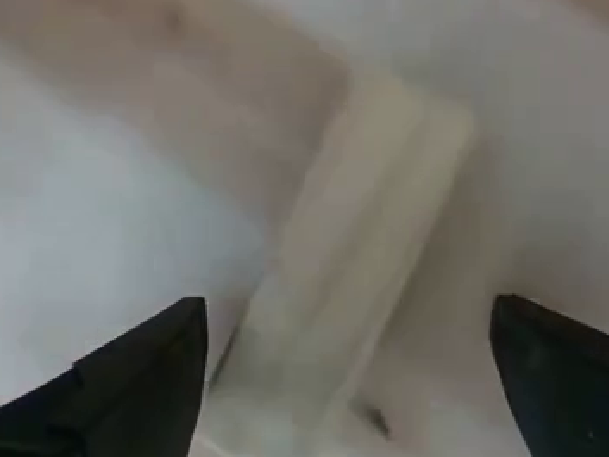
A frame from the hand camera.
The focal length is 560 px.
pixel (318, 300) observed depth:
105 mm
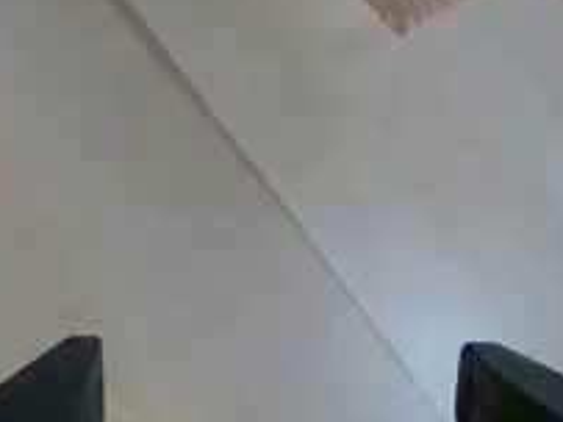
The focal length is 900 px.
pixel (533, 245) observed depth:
175 mm
